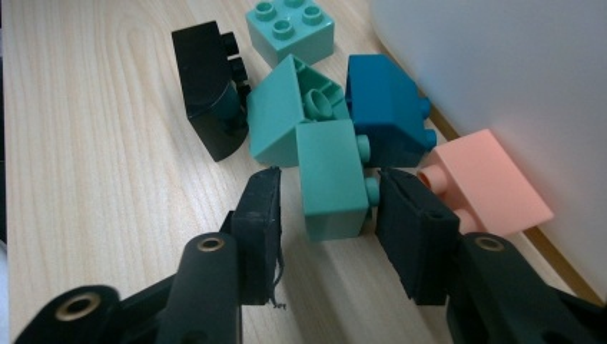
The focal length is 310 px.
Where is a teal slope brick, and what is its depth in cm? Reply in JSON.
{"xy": [277, 121], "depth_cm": 11.4}
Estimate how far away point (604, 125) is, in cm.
6.9
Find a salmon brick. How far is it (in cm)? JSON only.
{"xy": [488, 181], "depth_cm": 9.1}
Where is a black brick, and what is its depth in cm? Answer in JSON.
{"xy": [208, 86], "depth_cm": 11.3}
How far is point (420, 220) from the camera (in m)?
0.067
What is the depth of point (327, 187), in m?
0.093
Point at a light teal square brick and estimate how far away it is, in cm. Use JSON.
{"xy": [291, 29], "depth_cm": 13.8}
